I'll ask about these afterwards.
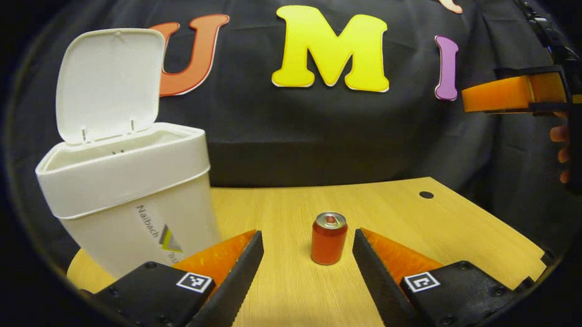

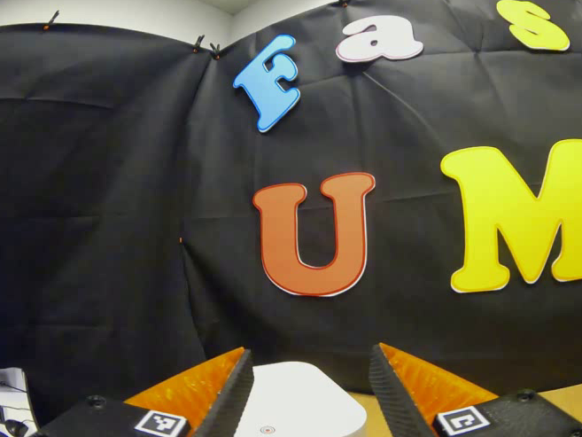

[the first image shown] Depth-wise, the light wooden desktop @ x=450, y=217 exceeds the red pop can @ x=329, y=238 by 11.3 centimeters.
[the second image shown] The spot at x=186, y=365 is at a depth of 72.0 centimeters.
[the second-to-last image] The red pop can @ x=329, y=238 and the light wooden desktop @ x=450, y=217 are 40.0 centimeters apart.
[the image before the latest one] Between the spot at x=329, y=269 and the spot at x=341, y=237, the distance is 8.8 centimeters.
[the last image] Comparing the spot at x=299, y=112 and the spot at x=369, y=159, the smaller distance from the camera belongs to the spot at x=369, y=159.
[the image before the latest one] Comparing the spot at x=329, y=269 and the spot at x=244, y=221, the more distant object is the spot at x=244, y=221.
